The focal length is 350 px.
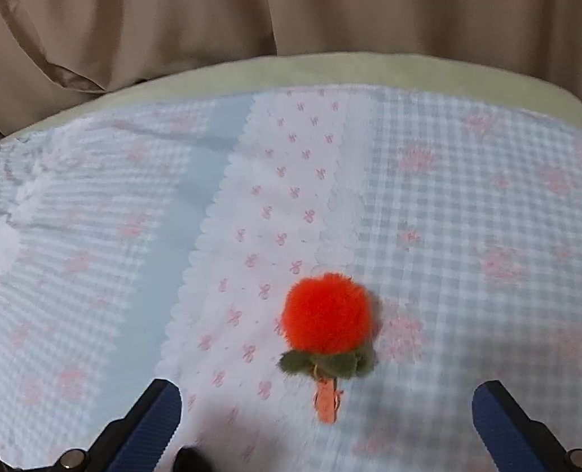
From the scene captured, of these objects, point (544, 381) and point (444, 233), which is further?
point (444, 233)

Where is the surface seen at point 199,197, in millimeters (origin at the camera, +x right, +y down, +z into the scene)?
(-112, -48, 415)

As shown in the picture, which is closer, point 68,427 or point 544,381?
point 544,381

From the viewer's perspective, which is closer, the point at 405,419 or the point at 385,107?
the point at 405,419

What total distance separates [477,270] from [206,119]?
0.43 meters

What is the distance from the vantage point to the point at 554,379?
20.9 centimetres

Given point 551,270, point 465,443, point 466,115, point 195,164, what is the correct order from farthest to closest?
point 195,164, point 466,115, point 551,270, point 465,443

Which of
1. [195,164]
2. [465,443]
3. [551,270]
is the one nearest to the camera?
[465,443]

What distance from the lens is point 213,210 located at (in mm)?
397

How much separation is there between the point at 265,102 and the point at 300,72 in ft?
0.32

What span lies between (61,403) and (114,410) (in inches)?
3.80

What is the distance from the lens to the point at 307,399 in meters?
0.26

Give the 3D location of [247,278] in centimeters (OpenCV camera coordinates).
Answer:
(-4.3, 4.1, 33.7)

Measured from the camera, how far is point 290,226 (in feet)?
1.18

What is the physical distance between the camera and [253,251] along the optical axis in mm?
353

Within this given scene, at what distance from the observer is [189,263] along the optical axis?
14.34 inches

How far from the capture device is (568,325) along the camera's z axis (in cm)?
22.9

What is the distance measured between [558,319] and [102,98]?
0.95m

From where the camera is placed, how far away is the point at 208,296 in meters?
0.34

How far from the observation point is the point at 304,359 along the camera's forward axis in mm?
245

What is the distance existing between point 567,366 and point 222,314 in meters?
0.33

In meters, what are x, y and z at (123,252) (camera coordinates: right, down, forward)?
(-0.213, 0.015, 0.403)

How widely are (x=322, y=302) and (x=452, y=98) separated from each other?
1.126 feet
